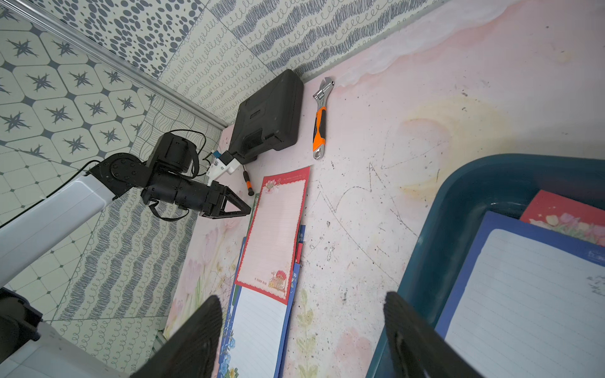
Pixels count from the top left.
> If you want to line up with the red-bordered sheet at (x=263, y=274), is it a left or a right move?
left
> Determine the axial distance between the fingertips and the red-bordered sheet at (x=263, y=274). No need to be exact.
25 centimetres
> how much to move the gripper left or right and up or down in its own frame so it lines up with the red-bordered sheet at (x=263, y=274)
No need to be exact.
left 8 centimetres; down 27 centimetres
